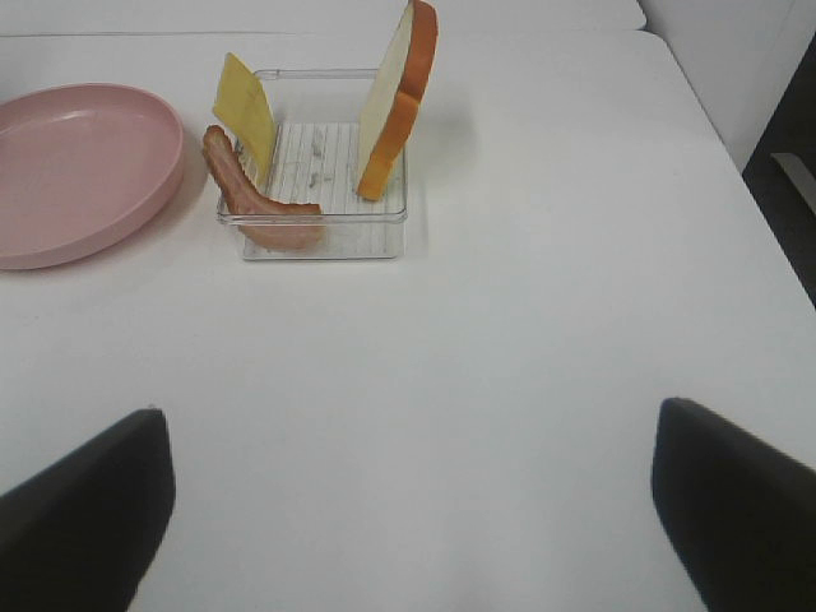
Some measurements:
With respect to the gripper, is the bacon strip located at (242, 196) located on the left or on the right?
left
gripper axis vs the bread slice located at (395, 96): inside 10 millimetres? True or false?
false
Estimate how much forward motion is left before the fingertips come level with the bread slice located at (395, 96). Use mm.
358 millimetres
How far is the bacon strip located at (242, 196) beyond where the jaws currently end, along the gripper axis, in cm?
34.7 centimetres
